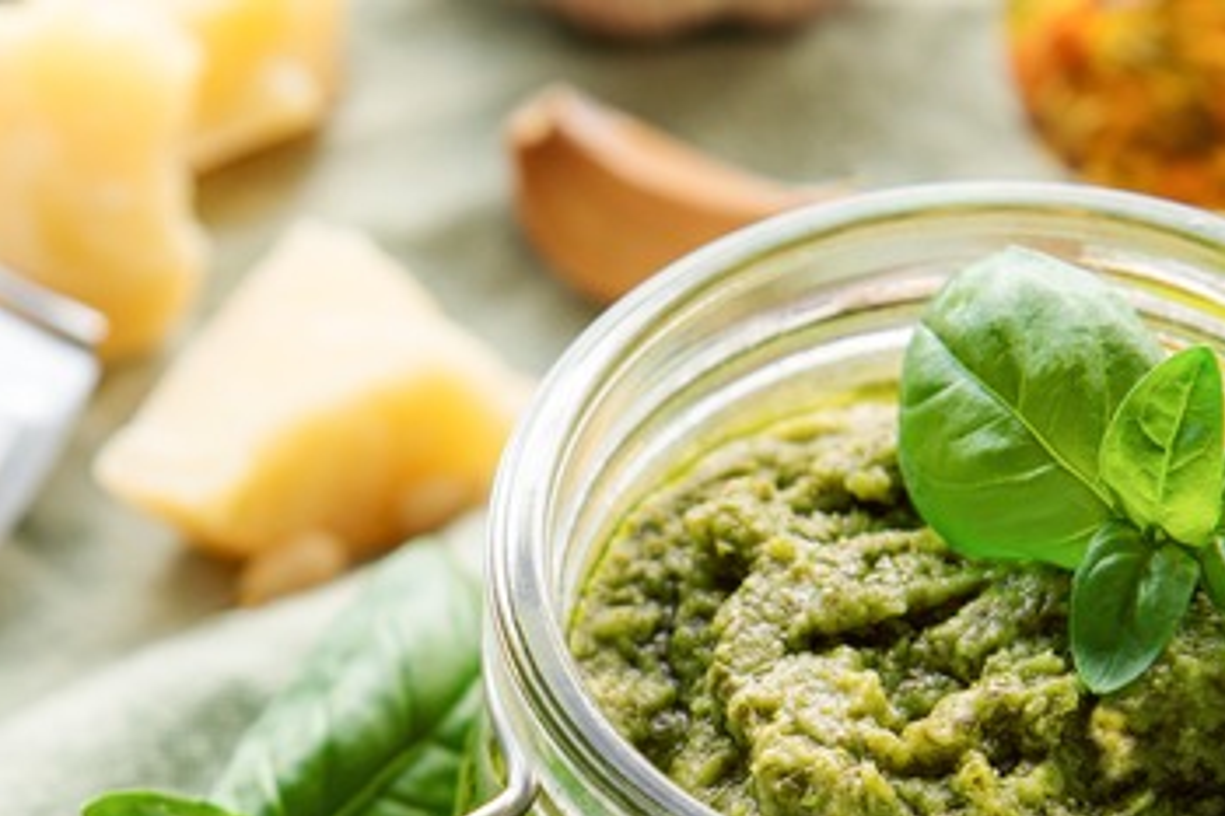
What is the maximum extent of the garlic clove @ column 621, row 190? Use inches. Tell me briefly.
Around 1.6in long.

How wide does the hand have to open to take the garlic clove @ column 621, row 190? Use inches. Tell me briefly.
Around 0.9in, I'd say.

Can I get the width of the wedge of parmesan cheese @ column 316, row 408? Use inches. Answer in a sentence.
I'd put it at 2.0in.

